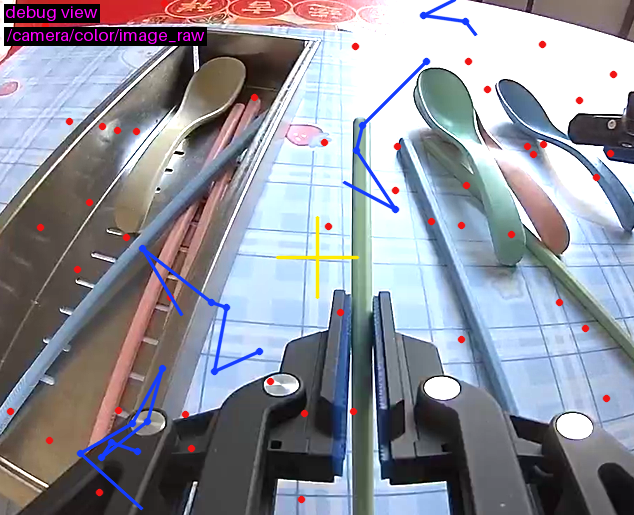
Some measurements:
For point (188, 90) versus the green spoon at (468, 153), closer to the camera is the green spoon at (468, 153).
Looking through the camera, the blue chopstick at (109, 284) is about 16 centimetres away.
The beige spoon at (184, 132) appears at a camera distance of 22 centimetres.
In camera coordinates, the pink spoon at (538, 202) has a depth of 20 centimetres.
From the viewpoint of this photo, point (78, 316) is 15 centimetres away.
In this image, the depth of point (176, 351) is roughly 11 centimetres.
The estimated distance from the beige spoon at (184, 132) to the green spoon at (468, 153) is 15 centimetres.
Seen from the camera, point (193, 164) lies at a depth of 23 centimetres.
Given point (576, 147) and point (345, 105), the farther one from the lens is point (345, 105).
